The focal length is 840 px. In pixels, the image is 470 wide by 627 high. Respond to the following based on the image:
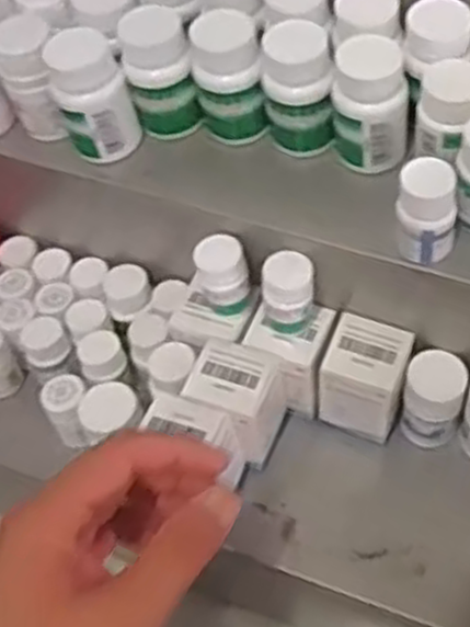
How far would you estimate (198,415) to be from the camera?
1.446 feet

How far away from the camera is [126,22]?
0.433 metres

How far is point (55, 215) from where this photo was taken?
0.554m

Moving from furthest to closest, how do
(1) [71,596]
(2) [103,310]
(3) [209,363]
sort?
(2) [103,310] → (3) [209,363] → (1) [71,596]

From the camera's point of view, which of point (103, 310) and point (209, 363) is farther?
point (103, 310)

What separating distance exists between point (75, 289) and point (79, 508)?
207 millimetres

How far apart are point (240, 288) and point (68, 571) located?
0.179 m

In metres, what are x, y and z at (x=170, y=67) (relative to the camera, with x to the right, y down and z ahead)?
(-0.034, -0.130, 0.439)

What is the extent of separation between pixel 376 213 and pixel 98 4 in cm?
18.7

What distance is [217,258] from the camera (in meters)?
0.450

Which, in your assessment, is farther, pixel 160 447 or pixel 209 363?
pixel 209 363

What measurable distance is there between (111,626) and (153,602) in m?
0.018

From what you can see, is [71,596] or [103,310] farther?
[103,310]

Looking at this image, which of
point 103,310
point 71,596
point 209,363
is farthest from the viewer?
point 103,310

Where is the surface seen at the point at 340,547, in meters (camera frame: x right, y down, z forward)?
(0.057, 0.124, 0.459)

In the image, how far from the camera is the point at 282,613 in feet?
1.860

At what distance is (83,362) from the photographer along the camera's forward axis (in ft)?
1.651

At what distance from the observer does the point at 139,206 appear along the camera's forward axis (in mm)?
526

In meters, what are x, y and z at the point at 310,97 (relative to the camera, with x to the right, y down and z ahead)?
(0.039, -0.111, 0.421)

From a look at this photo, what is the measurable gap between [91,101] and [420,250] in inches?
7.30

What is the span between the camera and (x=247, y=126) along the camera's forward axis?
17.96 inches

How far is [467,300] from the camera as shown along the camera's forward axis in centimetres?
44.1

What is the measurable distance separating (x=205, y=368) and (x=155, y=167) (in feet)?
0.395
